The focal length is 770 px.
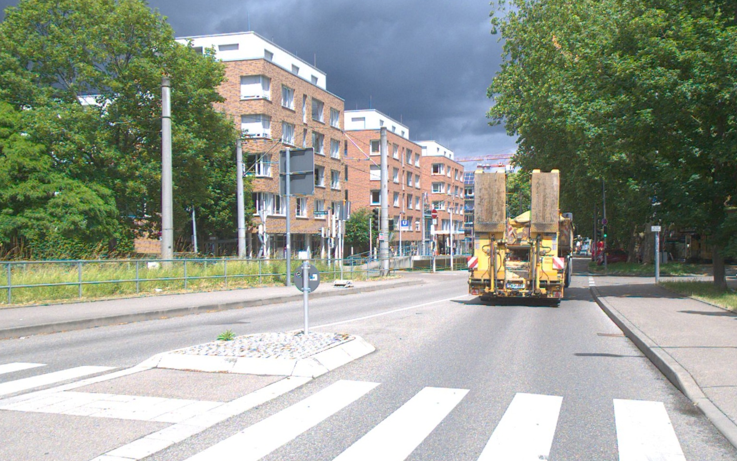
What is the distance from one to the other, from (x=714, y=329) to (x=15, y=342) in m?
11.6

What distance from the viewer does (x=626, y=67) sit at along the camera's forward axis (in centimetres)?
2051

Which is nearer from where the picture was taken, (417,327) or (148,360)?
(148,360)

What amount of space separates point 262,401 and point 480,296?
13575 mm

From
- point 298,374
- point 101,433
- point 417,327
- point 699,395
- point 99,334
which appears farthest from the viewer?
point 417,327

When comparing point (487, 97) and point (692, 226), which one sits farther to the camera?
point (487, 97)

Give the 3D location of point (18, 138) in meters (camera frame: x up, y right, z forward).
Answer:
(3.78, -15.04, 34.09)

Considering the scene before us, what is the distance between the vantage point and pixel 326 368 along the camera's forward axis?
9331 mm

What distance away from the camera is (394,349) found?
11.7 meters

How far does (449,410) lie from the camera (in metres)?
7.44

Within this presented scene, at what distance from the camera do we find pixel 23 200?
32069 millimetres

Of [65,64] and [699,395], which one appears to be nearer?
[699,395]

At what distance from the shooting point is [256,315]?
17418mm

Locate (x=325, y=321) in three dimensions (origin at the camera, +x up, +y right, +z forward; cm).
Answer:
(-181, -91, 1627)

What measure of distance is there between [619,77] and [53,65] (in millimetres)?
25649

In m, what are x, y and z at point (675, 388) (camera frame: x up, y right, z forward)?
(-1.71, 3.49, 8.62)

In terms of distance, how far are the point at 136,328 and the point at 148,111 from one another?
24.2m

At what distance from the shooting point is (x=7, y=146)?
3394 centimetres

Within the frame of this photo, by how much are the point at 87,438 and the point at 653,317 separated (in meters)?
12.4

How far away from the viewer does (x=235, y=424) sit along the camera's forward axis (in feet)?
22.4

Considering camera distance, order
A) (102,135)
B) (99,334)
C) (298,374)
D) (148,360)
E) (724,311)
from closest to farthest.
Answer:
(298,374)
(148,360)
(99,334)
(724,311)
(102,135)

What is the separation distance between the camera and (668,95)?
67.6 feet

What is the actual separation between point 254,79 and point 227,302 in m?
41.8
